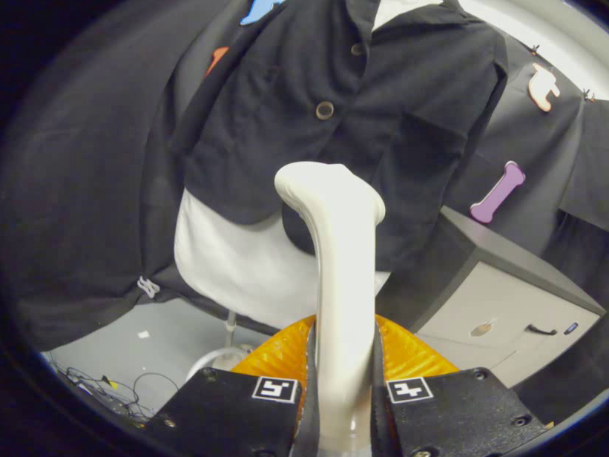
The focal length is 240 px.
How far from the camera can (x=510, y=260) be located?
212 mm

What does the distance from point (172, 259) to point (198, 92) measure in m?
1.142

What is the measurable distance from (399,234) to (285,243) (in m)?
0.149

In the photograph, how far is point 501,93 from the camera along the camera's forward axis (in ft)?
0.739

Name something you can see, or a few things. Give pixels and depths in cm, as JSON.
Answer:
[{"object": "grey-topped white cabinet", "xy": [506, 300], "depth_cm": 22.1}, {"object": "black jacket", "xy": [343, 99], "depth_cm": 25.4}, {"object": "white garment steamer", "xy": [340, 269], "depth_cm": 12.6}, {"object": "white shirt", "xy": [231, 262], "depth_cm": 32.4}]

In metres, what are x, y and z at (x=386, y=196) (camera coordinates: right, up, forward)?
(0.099, 0.046, 0.283)

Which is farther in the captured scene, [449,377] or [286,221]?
[286,221]

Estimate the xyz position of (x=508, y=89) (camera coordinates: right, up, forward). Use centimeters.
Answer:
(69.9, 59.8, 49.1)

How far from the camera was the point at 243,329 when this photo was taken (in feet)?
3.973

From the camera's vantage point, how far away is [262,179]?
0.950 ft

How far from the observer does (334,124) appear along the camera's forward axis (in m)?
0.261

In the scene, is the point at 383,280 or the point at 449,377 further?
the point at 383,280

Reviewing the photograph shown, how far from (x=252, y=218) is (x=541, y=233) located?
1.088 meters

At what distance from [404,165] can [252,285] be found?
272 mm

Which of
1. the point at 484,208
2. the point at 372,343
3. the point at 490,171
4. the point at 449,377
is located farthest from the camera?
the point at 484,208

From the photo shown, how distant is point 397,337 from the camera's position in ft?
0.342

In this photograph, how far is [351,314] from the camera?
0.368ft

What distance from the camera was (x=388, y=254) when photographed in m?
0.307
